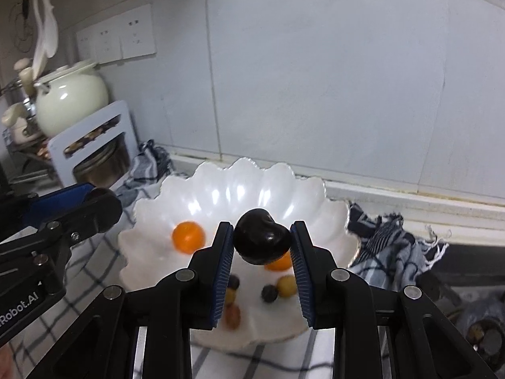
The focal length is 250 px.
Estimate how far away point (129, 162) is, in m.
0.457
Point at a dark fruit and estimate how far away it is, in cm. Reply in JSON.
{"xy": [261, 241], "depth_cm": 11.1}
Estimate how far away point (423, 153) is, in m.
0.308
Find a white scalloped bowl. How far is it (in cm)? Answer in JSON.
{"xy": [218, 194], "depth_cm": 37.7}
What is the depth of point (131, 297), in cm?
6.8
